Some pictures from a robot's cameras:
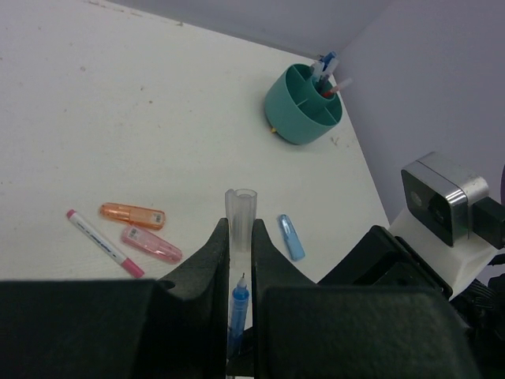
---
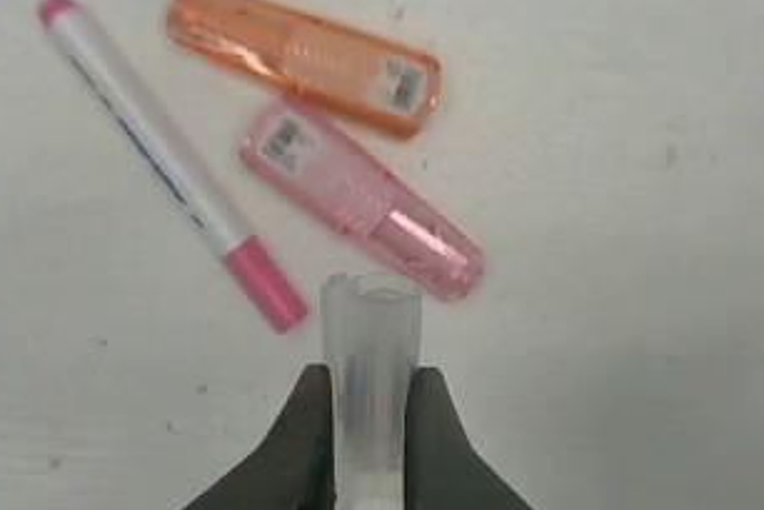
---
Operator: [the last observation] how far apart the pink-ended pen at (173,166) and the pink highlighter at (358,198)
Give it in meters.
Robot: Approx. 0.056 meters
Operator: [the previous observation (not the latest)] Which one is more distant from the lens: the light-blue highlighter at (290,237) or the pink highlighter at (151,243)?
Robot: The light-blue highlighter
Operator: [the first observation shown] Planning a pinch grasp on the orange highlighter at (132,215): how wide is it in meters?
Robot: Approx. 0.026 meters
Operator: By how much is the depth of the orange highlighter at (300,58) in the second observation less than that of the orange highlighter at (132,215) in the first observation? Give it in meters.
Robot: 0.123 meters
